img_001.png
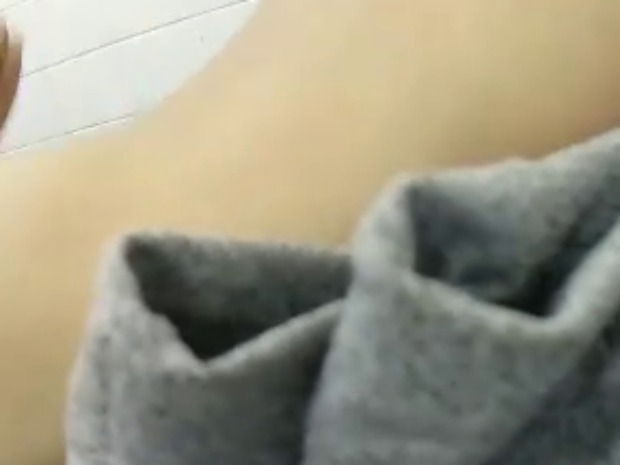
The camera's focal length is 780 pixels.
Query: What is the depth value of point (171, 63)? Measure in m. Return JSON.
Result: {"estimate_m": 1.82}
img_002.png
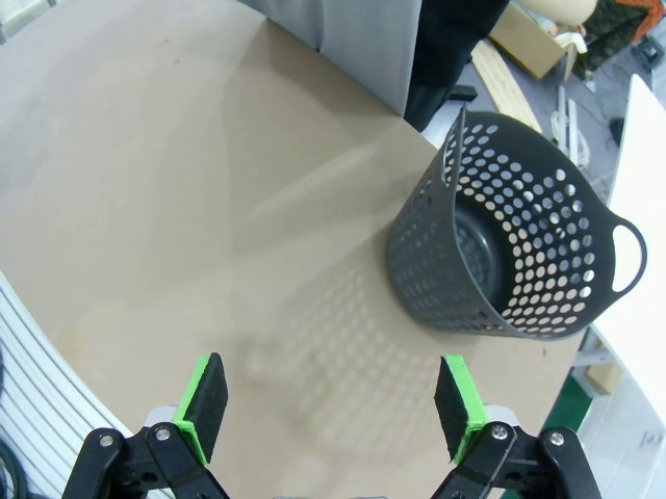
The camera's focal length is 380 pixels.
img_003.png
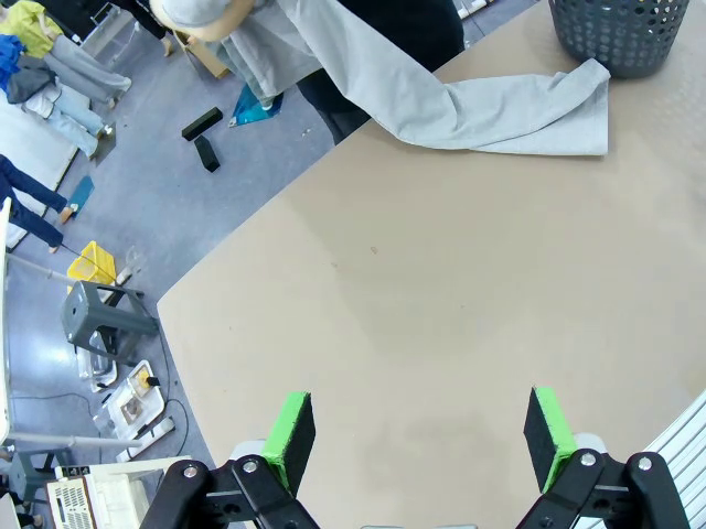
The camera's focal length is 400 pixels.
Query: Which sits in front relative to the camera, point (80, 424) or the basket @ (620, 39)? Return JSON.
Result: {"estimate": "basket @ (620, 39)"}
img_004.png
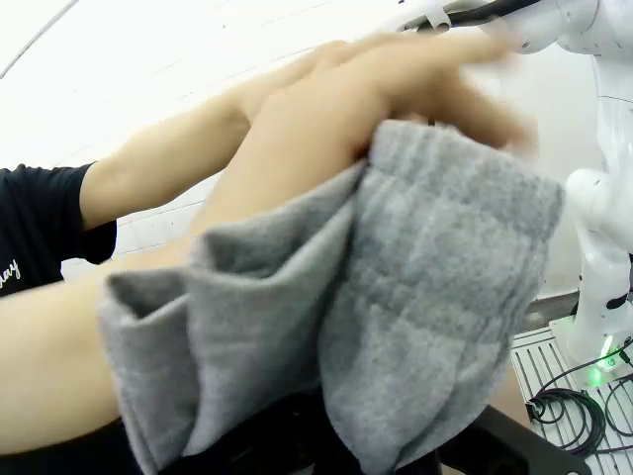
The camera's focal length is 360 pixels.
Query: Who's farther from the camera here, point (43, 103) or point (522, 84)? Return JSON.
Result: {"estimate": "point (43, 103)"}
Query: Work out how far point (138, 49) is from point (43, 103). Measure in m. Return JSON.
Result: {"estimate_m": 0.84}
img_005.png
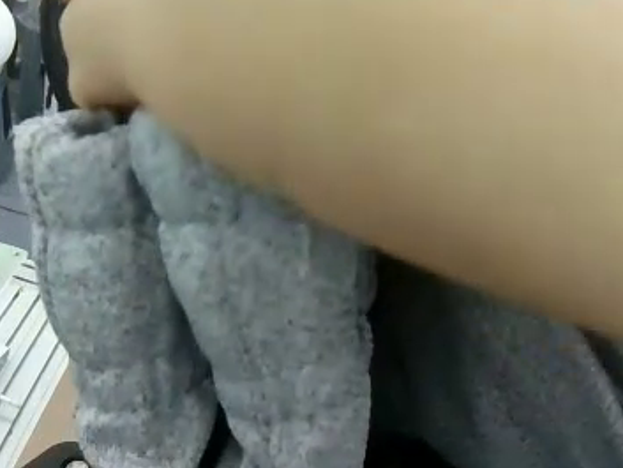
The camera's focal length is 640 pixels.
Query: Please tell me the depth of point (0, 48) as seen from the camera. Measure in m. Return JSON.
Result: {"estimate_m": 0.65}
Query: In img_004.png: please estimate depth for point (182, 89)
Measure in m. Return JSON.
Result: {"estimate_m": 1.60}
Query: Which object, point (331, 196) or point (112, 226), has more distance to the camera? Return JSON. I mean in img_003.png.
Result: {"estimate": "point (112, 226)"}
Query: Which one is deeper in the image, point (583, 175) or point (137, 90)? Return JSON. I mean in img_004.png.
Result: {"estimate": "point (137, 90)"}
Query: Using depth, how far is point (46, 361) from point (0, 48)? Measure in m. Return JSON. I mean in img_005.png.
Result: {"estimate_m": 0.38}
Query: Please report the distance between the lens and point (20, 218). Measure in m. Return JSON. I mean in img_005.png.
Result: {"estimate_m": 2.06}
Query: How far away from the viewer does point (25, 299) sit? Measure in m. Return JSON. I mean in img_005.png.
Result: {"estimate_m": 0.80}
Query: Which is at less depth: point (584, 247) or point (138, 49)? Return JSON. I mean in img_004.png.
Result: {"estimate": "point (584, 247)"}
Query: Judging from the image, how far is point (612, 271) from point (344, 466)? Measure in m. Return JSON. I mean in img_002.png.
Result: {"estimate_m": 0.39}
